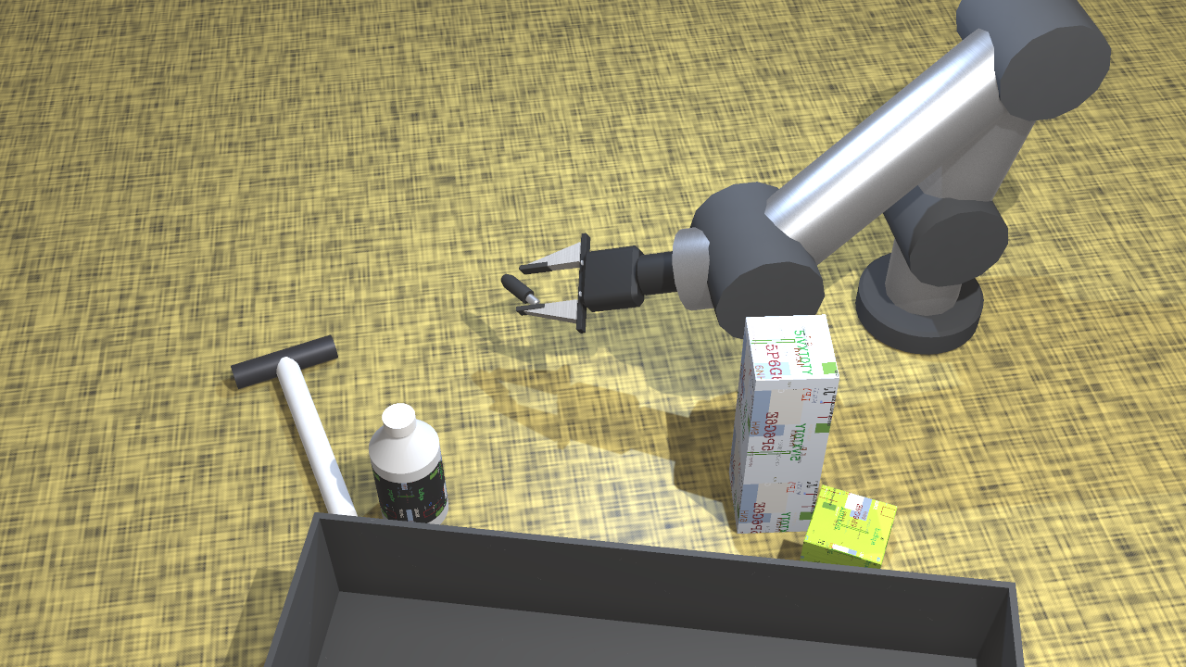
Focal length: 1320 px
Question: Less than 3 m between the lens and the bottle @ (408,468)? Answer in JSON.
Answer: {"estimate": true}

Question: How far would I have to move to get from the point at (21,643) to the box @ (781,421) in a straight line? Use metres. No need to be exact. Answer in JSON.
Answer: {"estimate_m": 0.7}

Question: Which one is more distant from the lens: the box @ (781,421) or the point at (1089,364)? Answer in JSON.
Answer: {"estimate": "point at (1089,364)"}

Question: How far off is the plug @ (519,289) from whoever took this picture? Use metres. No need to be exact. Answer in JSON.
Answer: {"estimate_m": 1.3}

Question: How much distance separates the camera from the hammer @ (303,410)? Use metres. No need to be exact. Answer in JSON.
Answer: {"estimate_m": 1.4}

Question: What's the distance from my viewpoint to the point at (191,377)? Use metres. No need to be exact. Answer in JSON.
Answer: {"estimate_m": 1.4}

